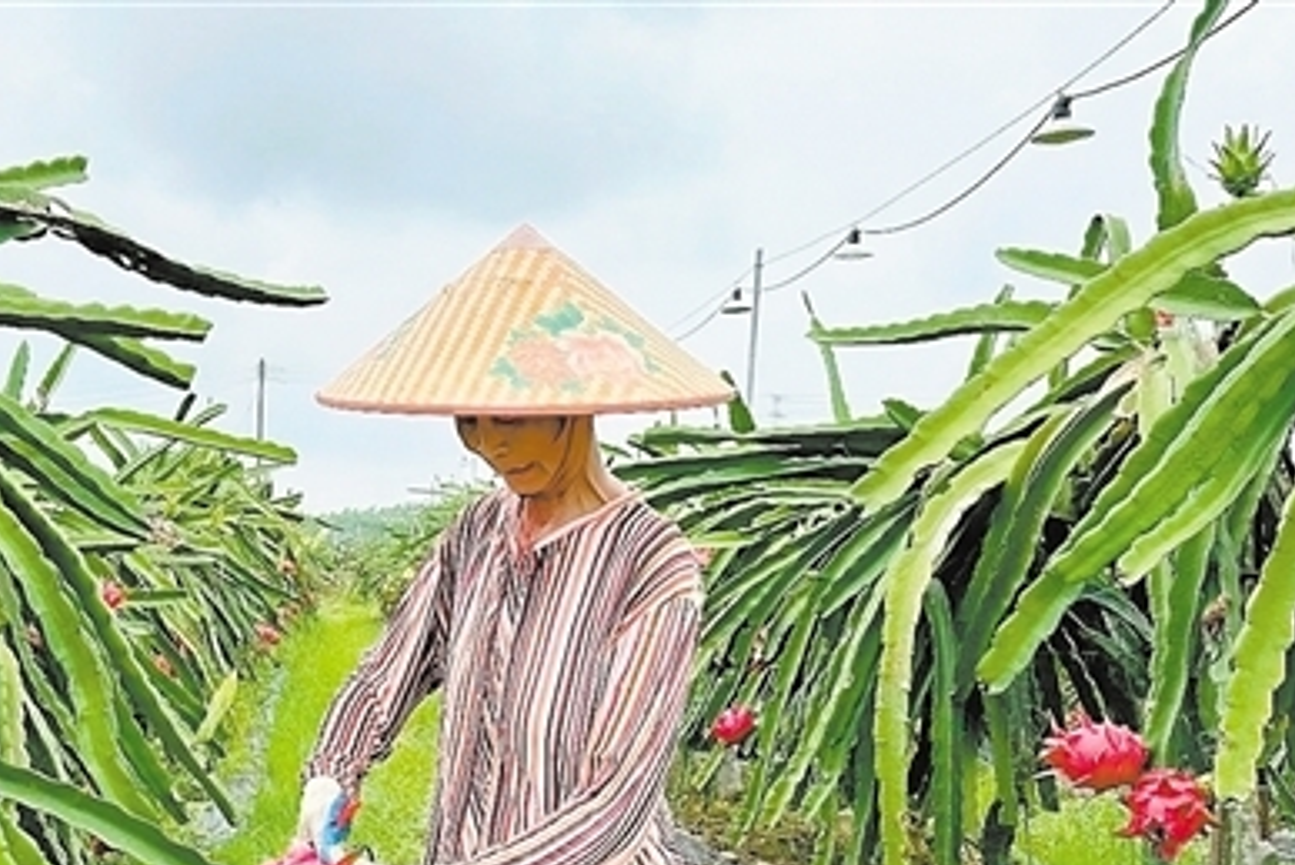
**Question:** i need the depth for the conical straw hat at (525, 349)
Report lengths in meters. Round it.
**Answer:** About 2.8 meters.

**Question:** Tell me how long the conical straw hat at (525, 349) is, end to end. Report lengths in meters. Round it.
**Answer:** About 0.4 meters.

